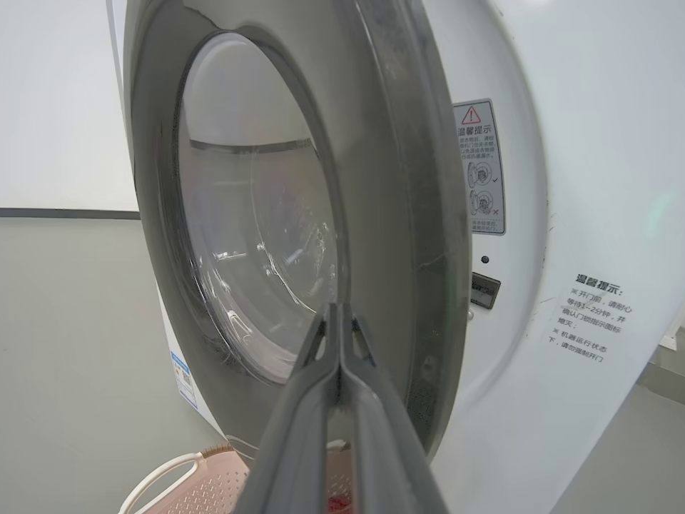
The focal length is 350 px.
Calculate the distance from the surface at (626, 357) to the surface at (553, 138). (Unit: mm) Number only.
129

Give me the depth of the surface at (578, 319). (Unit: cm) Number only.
21.5

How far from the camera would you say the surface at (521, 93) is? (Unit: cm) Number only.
21.2

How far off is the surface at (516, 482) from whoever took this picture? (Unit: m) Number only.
0.256

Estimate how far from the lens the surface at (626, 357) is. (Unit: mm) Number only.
194

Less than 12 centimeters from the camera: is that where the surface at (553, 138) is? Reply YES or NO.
NO

